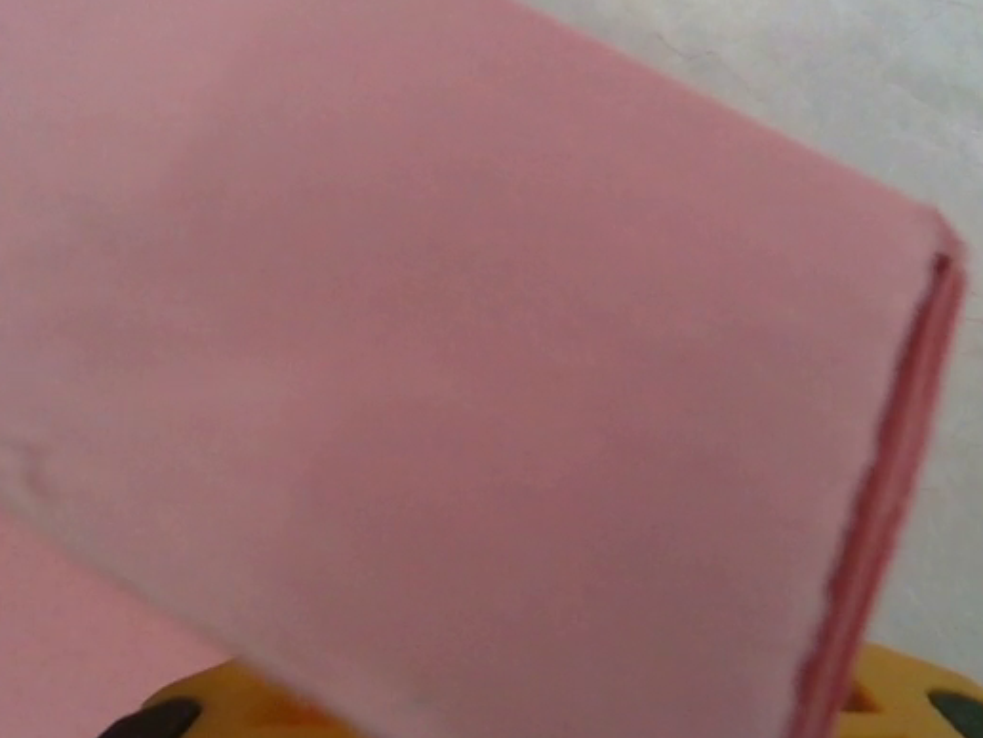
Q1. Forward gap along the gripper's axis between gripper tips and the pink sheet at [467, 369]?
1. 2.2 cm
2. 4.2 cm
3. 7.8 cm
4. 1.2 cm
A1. 2

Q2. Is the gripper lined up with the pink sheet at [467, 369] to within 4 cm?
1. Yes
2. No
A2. 1

